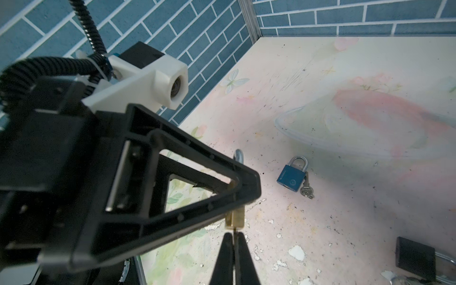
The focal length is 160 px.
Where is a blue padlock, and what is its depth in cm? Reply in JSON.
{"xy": [290, 179], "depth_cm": 28.1}
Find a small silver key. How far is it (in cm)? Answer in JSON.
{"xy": [306, 190], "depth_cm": 27.2}
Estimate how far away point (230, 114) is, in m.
0.465
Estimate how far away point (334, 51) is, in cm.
40.5
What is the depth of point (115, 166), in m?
0.064
